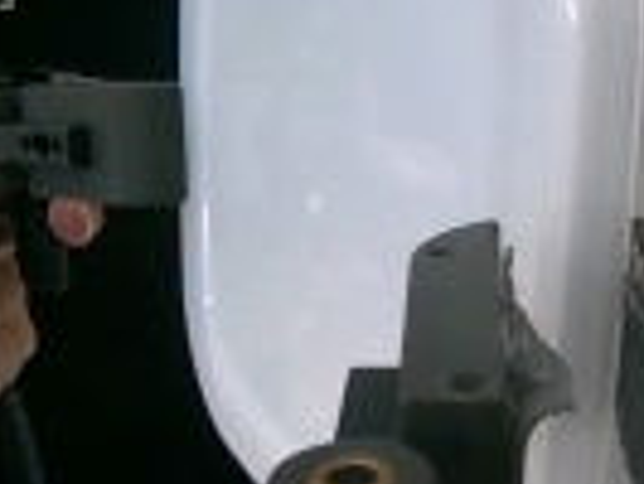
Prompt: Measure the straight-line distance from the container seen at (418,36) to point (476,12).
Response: 2.0 centimeters

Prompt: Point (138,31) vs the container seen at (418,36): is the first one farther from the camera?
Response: yes

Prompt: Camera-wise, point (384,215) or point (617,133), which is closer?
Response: point (617,133)

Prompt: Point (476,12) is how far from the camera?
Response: 10.7 centimeters

